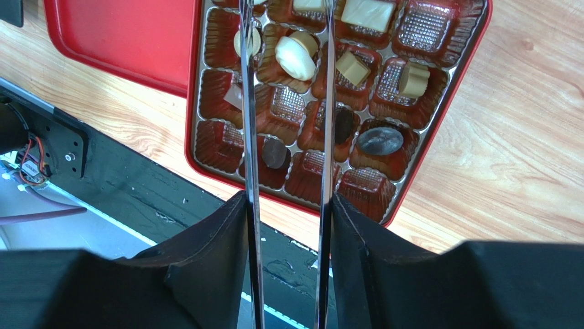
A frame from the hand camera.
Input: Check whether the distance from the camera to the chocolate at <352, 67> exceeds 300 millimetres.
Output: no
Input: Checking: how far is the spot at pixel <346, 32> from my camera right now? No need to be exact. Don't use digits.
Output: two hundred twenty millimetres
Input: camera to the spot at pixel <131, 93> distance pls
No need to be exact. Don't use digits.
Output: three hundred sixteen millimetres
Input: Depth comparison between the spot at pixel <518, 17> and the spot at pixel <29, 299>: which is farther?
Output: the spot at pixel <518, 17>
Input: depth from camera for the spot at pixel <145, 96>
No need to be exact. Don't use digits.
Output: three hundred twelve millimetres
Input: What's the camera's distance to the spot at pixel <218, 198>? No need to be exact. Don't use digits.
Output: three hundred forty-four millimetres
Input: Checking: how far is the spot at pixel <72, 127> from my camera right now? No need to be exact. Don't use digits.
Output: three hundred fifty-one millimetres
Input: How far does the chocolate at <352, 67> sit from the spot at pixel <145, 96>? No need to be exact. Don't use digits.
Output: two hundred twenty millimetres
